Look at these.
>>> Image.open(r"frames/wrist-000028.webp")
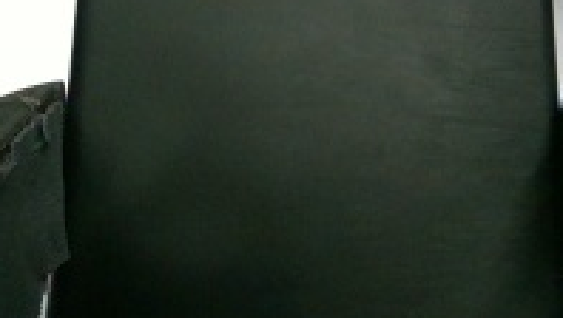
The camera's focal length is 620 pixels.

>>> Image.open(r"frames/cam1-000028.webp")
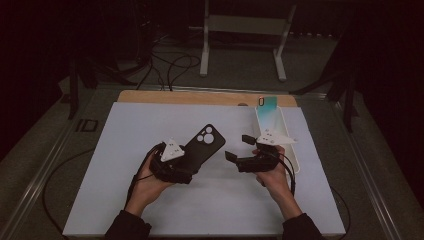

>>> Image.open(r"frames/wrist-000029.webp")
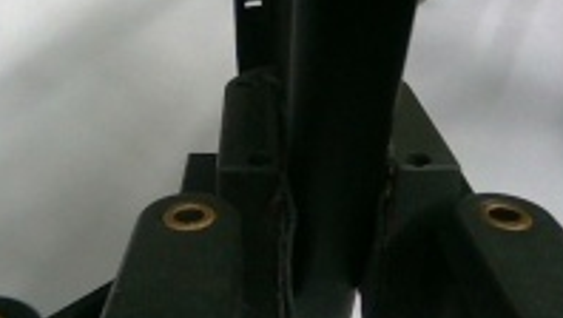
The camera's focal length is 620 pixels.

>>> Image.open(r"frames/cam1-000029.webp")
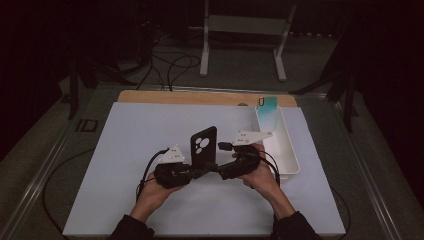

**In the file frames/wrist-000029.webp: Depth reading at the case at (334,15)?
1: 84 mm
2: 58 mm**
2

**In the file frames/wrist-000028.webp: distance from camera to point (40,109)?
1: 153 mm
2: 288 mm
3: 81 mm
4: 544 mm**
3

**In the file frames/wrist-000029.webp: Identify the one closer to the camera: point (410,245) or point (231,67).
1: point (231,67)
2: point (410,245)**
2

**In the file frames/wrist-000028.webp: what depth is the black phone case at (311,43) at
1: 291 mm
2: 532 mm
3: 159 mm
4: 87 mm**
4

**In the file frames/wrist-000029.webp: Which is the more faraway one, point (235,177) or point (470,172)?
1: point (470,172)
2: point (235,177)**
1

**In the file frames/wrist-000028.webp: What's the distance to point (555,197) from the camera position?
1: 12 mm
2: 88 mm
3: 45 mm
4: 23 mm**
2

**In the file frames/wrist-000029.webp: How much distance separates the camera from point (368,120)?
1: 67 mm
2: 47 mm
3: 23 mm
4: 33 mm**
1

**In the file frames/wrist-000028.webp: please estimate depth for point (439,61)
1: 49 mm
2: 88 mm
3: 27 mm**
2

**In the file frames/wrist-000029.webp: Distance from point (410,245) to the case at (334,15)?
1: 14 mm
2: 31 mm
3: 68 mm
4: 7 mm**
2

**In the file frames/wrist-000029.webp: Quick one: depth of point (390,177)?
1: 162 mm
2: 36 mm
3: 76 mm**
3

